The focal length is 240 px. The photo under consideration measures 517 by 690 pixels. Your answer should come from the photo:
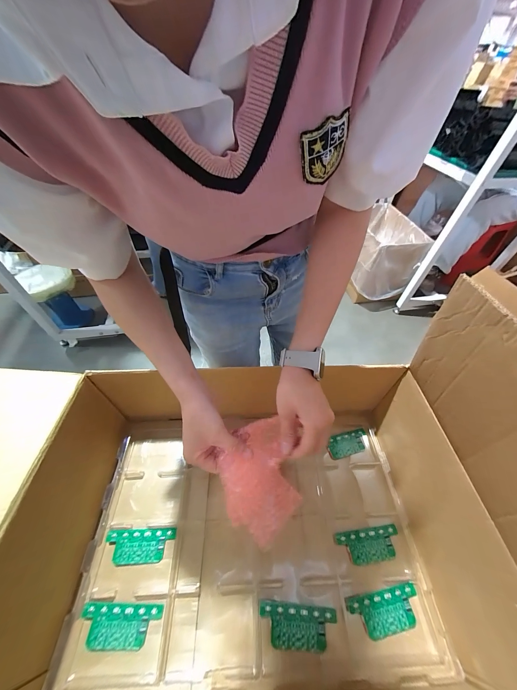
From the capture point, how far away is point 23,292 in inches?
40.53

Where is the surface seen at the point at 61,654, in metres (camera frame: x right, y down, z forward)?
(-0.321, 0.503, 0.395)

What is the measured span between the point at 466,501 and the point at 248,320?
1.562ft

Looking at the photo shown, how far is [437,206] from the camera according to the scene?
1622 mm

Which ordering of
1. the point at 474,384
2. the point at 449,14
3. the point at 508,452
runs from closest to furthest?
the point at 449,14 → the point at 508,452 → the point at 474,384

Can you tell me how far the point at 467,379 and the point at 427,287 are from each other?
155.5 centimetres

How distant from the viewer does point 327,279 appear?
1.019ft

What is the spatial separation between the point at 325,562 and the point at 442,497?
0.253 meters

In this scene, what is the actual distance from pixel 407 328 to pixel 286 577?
4.845ft

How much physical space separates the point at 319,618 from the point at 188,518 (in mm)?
295

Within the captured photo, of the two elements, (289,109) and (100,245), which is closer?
(289,109)

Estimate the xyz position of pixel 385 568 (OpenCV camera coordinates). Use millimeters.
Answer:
(251, 440, 477)

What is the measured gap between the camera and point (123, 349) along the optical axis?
137.8cm

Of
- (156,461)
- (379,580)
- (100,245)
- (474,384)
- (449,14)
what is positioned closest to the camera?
(449,14)

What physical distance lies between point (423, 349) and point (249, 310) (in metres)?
0.338

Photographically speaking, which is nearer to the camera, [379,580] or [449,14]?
[449,14]

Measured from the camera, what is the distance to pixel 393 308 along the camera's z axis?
63.00 inches

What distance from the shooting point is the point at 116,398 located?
56.6 centimetres

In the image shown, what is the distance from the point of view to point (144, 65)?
0.379 feet

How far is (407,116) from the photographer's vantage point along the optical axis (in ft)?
0.633

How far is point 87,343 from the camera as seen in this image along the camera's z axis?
126.2cm

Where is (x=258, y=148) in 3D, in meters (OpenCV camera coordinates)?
(0.000, -0.144, 0.178)

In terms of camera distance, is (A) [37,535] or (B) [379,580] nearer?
(A) [37,535]
